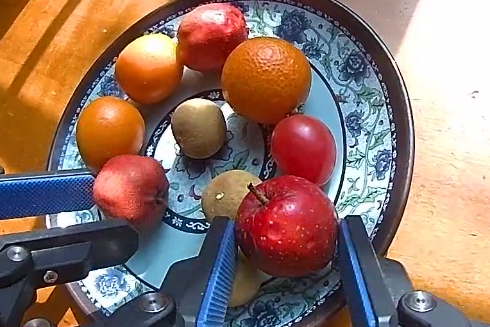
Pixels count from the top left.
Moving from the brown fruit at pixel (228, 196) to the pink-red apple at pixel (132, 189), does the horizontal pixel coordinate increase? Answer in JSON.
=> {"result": "no"}
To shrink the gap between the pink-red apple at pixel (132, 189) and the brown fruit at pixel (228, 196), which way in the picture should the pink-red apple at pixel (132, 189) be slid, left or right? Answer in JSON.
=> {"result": "right"}
